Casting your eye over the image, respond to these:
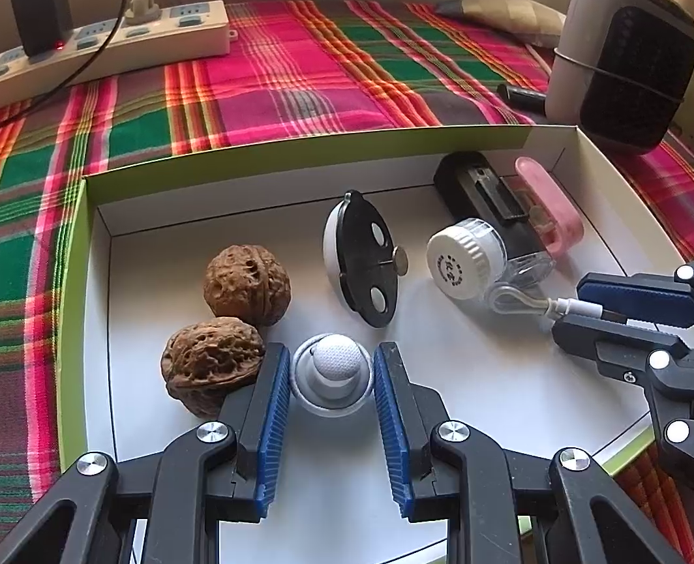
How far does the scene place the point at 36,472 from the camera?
93 millimetres

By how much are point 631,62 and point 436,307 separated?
0.210 metres

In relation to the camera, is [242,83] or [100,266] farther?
[242,83]

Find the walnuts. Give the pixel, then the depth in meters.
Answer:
[226, 324], 0.107 meters

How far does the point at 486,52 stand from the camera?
32.3cm

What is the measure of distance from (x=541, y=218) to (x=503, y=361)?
68 mm

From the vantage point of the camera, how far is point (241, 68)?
0.240 metres

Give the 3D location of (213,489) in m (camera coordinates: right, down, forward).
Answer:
(-0.025, 0.041, 0.068)

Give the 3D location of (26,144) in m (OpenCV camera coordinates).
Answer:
(-0.199, -0.082, 0.180)

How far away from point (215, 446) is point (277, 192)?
106 mm

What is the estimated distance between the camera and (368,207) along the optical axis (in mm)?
137

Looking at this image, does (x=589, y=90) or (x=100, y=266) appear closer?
(x=100, y=266)

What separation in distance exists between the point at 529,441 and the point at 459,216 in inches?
3.79

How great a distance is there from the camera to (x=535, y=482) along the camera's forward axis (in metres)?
0.069

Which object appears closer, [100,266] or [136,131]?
[100,266]

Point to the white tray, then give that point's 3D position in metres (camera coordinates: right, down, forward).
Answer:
(467, 377), at (0.042, 0.034, 0.135)

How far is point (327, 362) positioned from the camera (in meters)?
0.102

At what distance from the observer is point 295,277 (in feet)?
0.485

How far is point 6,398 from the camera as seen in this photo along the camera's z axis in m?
0.103
